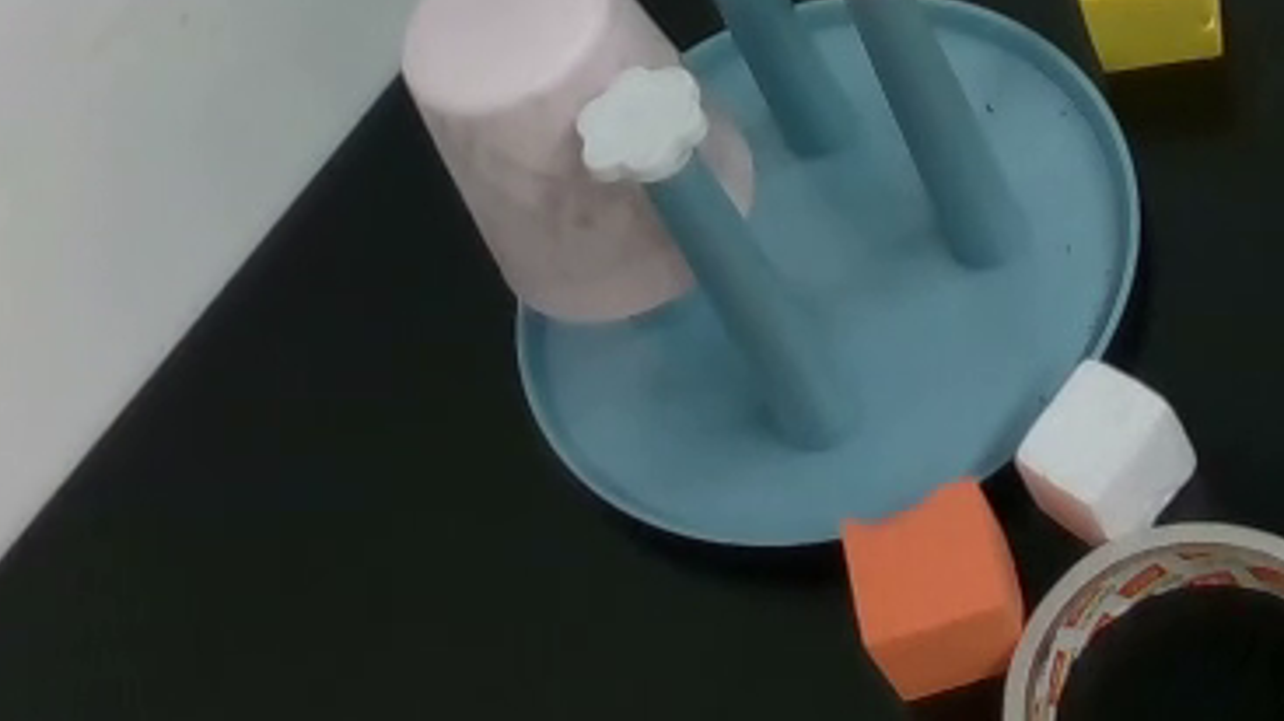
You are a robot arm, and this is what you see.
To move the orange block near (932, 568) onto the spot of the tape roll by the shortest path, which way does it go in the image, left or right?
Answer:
right
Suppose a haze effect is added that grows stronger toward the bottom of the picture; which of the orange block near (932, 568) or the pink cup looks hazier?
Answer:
the orange block
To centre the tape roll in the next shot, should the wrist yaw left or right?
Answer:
right
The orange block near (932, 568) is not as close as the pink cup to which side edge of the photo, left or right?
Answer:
left
